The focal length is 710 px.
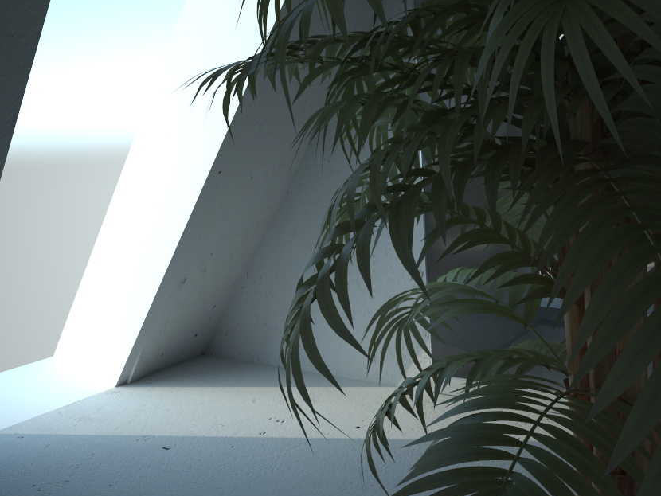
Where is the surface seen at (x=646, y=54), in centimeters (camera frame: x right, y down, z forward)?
(24, -15, 54)

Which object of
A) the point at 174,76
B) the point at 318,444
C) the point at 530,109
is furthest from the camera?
the point at 174,76

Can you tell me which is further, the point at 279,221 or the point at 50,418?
the point at 279,221

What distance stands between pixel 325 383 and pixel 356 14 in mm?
1198

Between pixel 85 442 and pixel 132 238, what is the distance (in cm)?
66

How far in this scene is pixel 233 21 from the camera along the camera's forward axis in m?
1.93

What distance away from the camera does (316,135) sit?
93.1 inches

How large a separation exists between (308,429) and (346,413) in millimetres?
153

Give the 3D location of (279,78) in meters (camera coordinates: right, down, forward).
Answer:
(-0.15, -0.49, 2.02)

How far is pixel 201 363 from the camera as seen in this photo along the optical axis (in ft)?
8.91

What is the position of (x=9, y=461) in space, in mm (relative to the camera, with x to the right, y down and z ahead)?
(-871, 580, 1906)

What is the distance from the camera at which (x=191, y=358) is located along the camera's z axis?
2788 millimetres

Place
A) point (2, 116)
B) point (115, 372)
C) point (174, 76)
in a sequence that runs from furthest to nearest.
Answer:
point (115, 372) > point (174, 76) > point (2, 116)

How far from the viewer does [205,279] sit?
2461 mm

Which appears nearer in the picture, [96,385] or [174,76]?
[174,76]

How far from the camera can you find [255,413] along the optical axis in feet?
7.08

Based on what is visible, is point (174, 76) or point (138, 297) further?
point (138, 297)

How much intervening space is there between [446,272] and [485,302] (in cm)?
131

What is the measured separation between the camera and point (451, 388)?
7.25ft

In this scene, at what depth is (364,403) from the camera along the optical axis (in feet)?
7.20

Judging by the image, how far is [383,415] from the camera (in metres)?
0.80

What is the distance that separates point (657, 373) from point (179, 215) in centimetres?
187

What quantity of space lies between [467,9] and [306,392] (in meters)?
0.39
